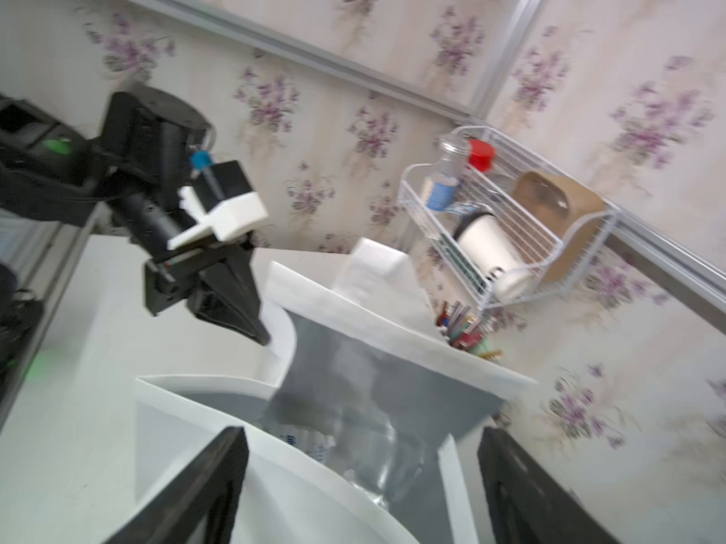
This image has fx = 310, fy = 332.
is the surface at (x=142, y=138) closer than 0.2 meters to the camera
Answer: No.
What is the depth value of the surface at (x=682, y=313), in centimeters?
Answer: 41.9 centimeters.
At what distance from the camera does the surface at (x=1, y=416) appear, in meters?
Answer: 0.343 meters.
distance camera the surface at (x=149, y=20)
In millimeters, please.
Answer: 456 millimeters.
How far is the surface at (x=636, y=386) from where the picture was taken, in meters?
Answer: 0.455 meters.
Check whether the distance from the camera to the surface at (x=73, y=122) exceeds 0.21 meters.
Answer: Yes.
